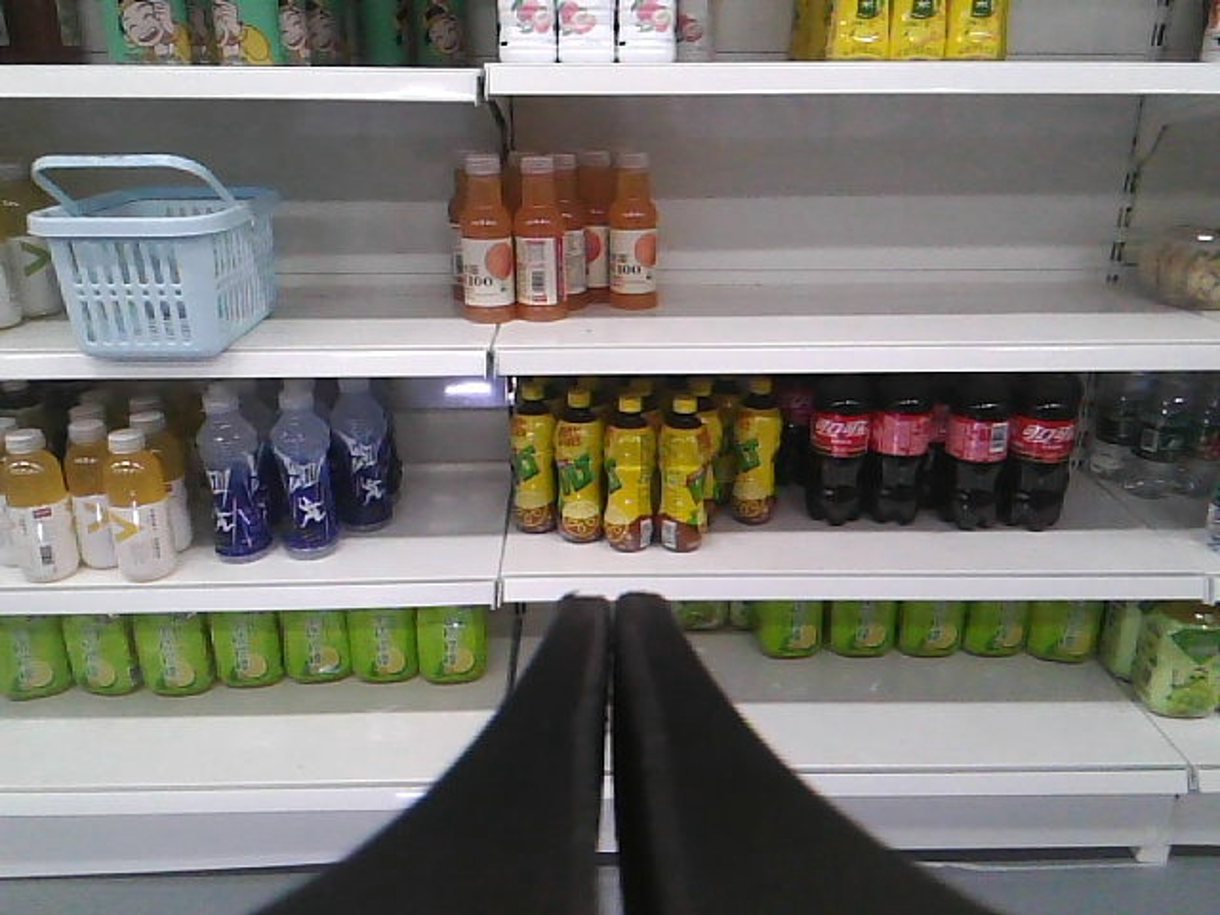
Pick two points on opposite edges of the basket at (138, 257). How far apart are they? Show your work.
Real size ≈ 24.3 cm
Edge pixels: (52, 257), (271, 257)
Apparent size = 271 − 52 = 219 px
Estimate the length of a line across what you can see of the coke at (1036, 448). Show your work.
Real size ≈ 7.6 cm
Edge pixels: (1009, 444), (1069, 454)
Apparent size = √((1069 − 1009)² + (454 − 444)²) = 61 px
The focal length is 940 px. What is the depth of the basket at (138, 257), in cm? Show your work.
Distance from the camera = focal length × real size ÷ apparent size = 940 × 24.3 ÷ 219 = 104.3 cm
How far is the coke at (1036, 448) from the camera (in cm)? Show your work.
Distance from the camera = focal length × real size ÷ apparent size = 940 × 7.6 ÷ 61 = 117.1 cm
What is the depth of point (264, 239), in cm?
113.7
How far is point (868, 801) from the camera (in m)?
1.225
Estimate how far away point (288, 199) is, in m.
1.339
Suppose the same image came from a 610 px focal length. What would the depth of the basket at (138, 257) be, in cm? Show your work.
Distance from the camera = focal length × real size ÷ apparent size = 610 × 24.3 ÷ 219 = 67.7 cm
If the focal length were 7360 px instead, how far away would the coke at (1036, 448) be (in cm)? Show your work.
Distance from the camera = focal length × real size ÷ apparent size = 7360 × 7.6 ÷ 61 = 917.0 cm
